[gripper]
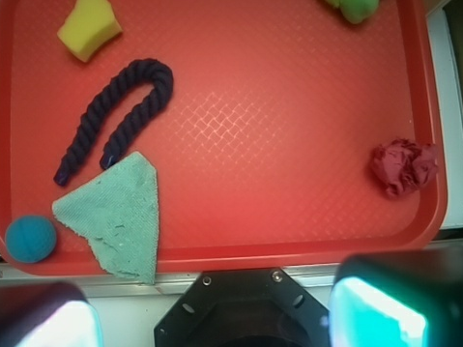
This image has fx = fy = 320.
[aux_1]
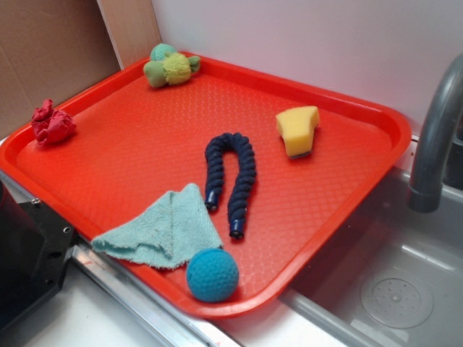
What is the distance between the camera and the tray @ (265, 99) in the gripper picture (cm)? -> 31.5cm
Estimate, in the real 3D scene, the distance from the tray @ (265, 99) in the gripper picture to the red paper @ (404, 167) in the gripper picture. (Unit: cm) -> 14.4cm
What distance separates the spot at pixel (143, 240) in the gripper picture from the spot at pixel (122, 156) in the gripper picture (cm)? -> 8.5cm
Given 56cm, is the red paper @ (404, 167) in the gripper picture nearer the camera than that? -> yes
